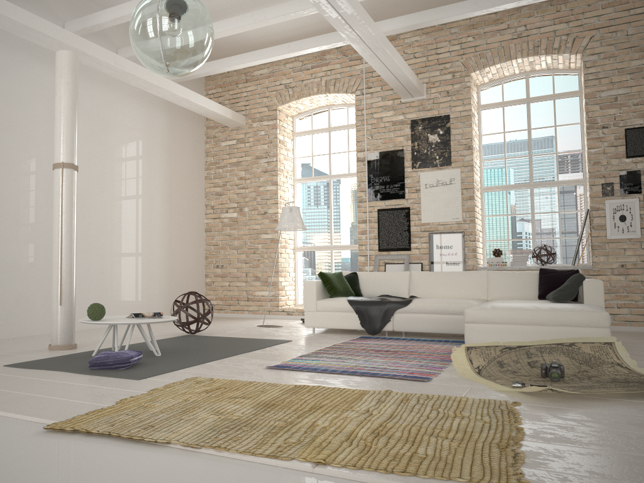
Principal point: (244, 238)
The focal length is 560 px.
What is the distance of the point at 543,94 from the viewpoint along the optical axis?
8.47m

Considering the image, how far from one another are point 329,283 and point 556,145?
4.19 meters

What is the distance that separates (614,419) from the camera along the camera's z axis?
9.26 feet

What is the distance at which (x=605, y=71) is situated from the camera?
7492 millimetres

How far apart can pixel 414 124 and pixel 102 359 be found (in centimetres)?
634

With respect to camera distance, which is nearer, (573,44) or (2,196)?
(2,196)

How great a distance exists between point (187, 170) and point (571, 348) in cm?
719

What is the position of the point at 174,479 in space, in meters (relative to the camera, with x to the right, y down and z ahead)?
(-0.26, 0.89, 2.08)

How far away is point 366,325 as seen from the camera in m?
6.75

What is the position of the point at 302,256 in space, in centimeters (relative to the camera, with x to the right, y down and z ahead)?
(107, 32, 1031)

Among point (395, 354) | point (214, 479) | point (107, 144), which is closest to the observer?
point (214, 479)

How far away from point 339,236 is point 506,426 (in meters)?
7.36

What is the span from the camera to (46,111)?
747cm

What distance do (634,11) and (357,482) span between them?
8.08 meters

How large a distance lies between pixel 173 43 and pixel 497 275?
529 centimetres

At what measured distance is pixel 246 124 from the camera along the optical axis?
10260mm

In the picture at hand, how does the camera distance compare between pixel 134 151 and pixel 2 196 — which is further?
pixel 134 151

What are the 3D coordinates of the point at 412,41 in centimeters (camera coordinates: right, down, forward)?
(263, -310, 881)

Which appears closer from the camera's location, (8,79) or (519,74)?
(8,79)

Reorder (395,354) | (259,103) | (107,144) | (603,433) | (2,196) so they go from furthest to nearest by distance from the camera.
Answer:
(259,103), (107,144), (2,196), (395,354), (603,433)

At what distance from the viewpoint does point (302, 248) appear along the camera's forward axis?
404 inches

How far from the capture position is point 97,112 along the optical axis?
828 centimetres

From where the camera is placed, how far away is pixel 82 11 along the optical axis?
26.6ft
